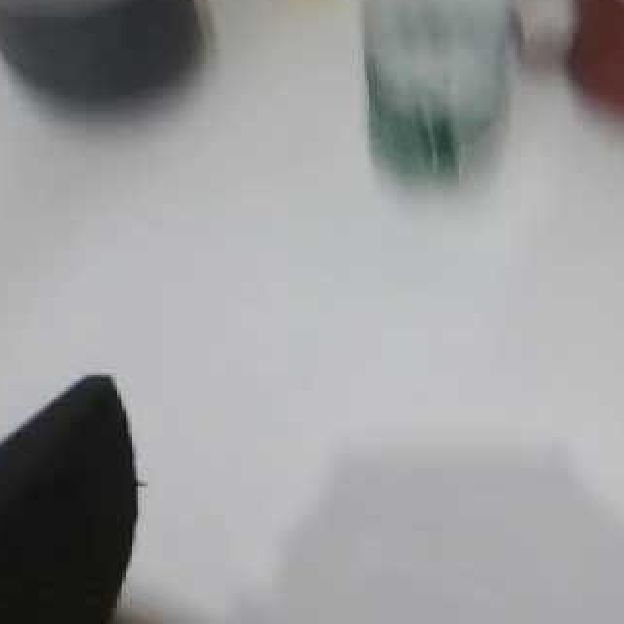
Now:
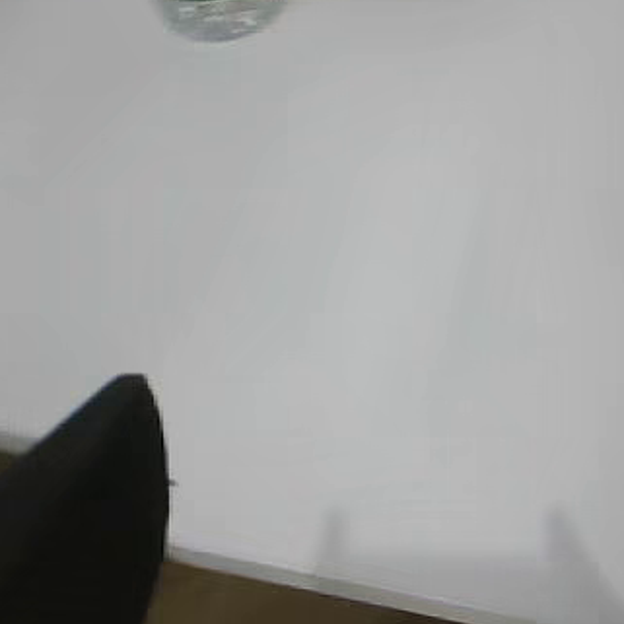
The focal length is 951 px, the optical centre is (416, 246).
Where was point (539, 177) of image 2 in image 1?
out of view
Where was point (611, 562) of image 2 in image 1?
out of view
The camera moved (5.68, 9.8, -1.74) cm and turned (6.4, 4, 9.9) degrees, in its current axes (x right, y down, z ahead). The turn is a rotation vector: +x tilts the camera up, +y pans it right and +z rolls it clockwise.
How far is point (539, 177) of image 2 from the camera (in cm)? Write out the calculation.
Match in image 1: out of view, so can't triangulate
Depth: about 35.7 cm
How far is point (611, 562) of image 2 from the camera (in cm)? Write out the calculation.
Match in image 1: out of view, so can't triangulate
Depth: about 27.3 cm
